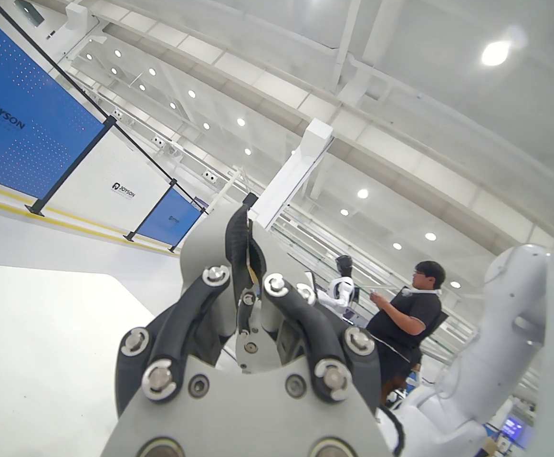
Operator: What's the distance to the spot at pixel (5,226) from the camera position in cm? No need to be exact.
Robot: 131
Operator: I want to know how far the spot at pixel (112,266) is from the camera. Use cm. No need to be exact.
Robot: 212
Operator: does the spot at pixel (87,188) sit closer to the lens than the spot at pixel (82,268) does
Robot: No.
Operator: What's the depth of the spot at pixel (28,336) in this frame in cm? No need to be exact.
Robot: 28
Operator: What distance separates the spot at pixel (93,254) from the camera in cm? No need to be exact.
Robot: 201
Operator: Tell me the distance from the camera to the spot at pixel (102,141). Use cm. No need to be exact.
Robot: 206
